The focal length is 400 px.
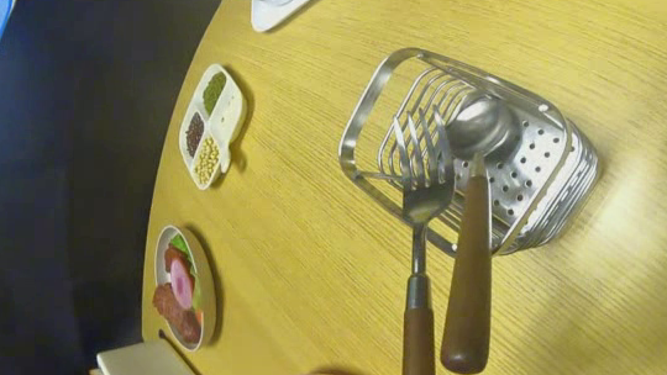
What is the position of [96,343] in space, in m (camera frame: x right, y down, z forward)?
(-0.615, 0.380, 0.817)

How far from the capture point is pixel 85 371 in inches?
31.94

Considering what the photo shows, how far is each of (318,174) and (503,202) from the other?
0.641 ft

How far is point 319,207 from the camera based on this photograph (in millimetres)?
369

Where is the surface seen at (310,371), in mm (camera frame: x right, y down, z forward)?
(-30, 206, 364)

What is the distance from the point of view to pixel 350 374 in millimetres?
321

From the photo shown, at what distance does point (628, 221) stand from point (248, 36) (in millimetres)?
528

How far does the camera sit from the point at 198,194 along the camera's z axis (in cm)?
58.9

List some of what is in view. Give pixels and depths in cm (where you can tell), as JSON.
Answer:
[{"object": "wire cutlery holder", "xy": [528, 179]}, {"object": "fork", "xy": [418, 353], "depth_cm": 12.5}, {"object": "spoon", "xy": [472, 243]}]

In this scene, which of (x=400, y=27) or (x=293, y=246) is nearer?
(x=400, y=27)

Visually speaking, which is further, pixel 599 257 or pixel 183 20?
pixel 183 20

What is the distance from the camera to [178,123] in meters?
0.699

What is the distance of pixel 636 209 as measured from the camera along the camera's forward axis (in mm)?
173

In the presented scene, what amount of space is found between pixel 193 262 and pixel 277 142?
0.215 m

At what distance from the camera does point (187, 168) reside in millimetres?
637

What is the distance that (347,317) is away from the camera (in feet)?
1.078

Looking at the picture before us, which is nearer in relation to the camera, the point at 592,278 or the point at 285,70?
the point at 592,278

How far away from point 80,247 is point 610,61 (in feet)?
2.908
